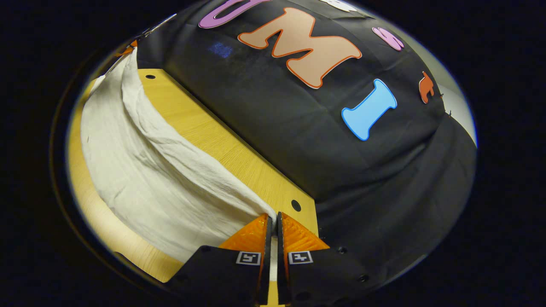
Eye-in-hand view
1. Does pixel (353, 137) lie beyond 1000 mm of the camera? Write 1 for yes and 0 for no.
0
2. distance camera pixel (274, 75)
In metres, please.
It's 0.339 m away.
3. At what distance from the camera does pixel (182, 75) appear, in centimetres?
I'd estimate 35.4 cm.
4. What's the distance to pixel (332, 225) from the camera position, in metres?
About 0.682 m from the camera.
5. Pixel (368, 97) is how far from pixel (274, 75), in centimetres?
Just about 33.0 cm.
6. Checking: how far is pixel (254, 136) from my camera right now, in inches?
Looks like 19.2 in.
